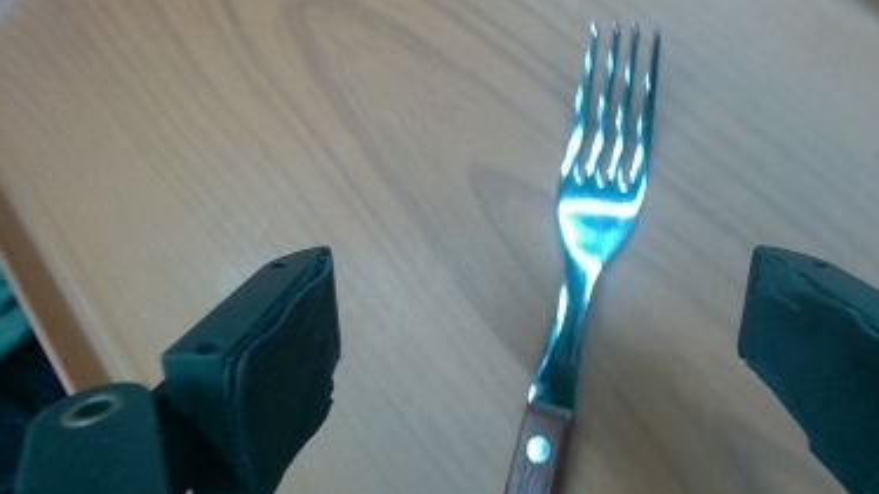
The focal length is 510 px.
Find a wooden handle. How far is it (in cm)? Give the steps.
Pixel: (546, 424)
Edge pixels: (514, 461), (559, 473)
Size in the image = √((559 − 514)² + (473 − 461)²) = 47 px
Actual size ≈ 1.2 cm
Distance from the camera = focal length × actual size / size in the image = 510 × 1.2 / 47 = 13.0 cm
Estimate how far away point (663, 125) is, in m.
0.152
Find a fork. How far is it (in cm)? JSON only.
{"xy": [602, 182], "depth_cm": 15.2}
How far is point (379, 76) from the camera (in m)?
0.178
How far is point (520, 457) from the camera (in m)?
0.136
